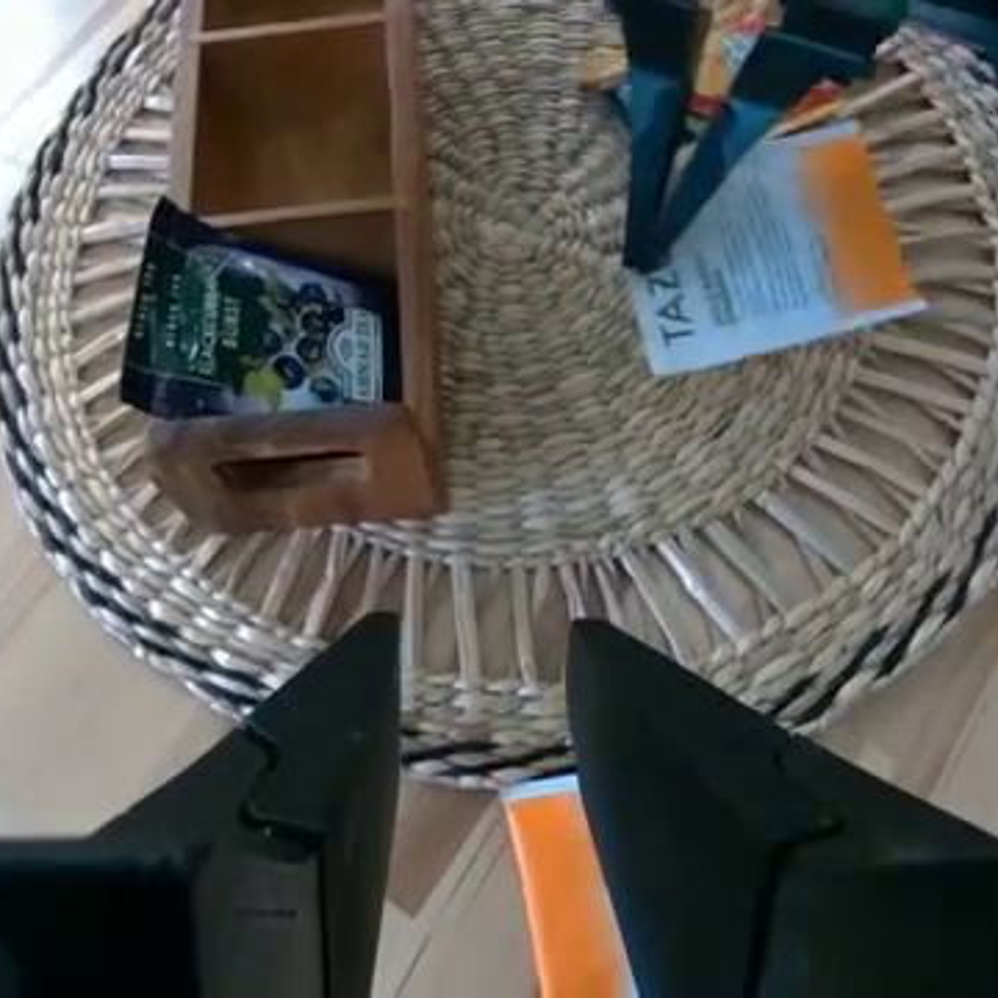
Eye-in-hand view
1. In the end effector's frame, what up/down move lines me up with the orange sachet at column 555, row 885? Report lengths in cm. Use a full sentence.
In the end effector's frame, the vertical correction needed to align with the orange sachet at column 555, row 885 is 12.5 cm down.
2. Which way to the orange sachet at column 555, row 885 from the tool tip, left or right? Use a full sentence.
In this image, the orange sachet at column 555, row 885 sits on the gripper's right.
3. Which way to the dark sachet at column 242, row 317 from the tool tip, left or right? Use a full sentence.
In this image, the dark sachet at column 242, row 317 sits on the gripper's left.
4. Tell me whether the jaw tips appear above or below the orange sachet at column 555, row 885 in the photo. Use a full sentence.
The jaw tips appear above the orange sachet at column 555, row 885 in the photo.
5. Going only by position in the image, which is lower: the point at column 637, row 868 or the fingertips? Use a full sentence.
The point at column 637, row 868 is lower in the image.
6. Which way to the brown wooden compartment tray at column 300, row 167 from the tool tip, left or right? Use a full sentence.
In this image, the brown wooden compartment tray at column 300, row 167 sits on the gripper's left.
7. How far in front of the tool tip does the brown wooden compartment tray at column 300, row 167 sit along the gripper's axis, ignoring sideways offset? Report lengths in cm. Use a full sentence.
The brown wooden compartment tray at column 300, row 167 lies ahead of the gripper tips, along the gripper axis, by 24.4 cm.
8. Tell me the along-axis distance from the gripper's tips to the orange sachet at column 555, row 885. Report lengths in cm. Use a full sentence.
Ignoring sideways offset, the orange sachet at column 555, row 885 is ahead of the fingertips along the gripper's axis by 9.8 cm.
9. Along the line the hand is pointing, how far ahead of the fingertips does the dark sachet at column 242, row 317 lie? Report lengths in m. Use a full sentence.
Moving straight along its axis, the tool tip reaches the level of the dark sachet at column 242, row 317 after 0.160 m.
